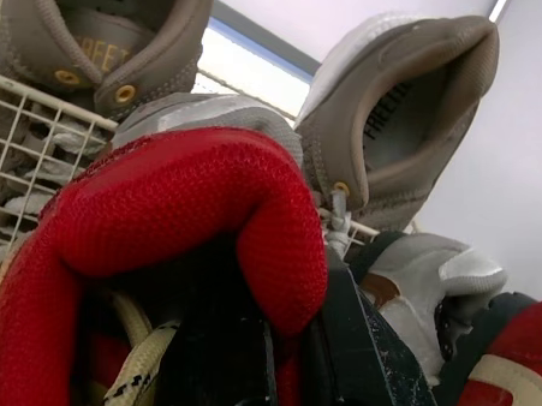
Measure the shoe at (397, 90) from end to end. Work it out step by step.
True size ≈ 8.7 cm
Edges: (345, 192), (434, 19)
Size in pixels = √((434 - 345)² + (192 - 19)²) = 195 px
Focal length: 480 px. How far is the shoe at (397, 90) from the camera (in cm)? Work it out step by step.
Depth = focal length × true size / size in pixels = 480 × 8.7 / 195 = 21.4 cm
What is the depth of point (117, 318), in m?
0.076
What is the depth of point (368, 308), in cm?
7.0
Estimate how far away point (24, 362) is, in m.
0.062
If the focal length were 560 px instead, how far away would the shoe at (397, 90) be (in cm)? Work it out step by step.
Depth = focal length × true size / size in pixels = 560 × 8.7 / 195 = 25.0 cm
